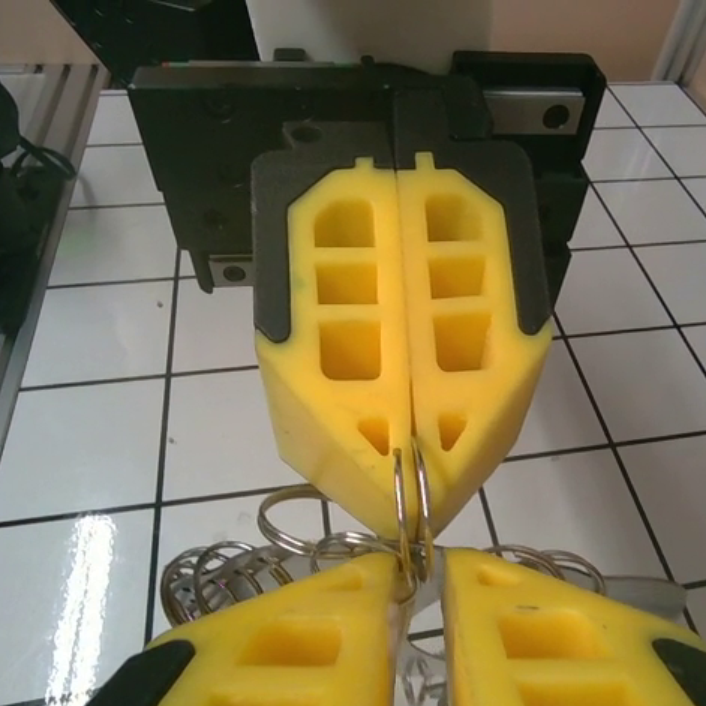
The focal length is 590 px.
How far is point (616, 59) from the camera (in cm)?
78.1
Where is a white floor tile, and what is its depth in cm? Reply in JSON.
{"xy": [99, 333], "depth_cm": 43.7}
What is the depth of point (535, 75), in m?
0.136
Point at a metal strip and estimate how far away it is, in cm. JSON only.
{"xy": [69, 128], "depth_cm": 59.8}
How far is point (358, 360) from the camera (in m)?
0.104
